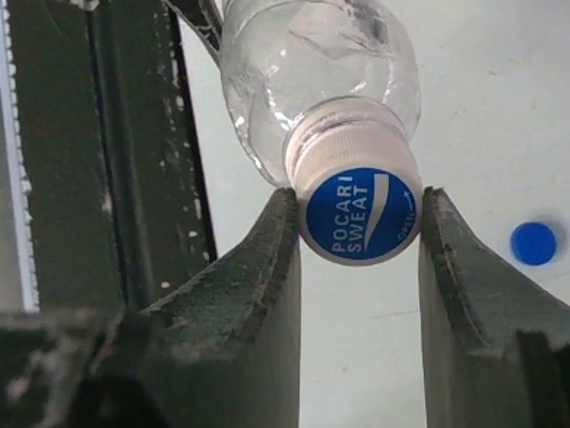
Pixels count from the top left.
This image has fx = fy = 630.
How wide is the white bottle cap at pixel (350,164), so I know how far to open the claw? approximately 2.7 cm
Work out how far the blue cap at pixel (535,244) is from the camera's viewpoint. approximately 43.0 cm
What's the real length of the white bottle cap at pixel (350,164), longest dimension? approximately 3.9 cm
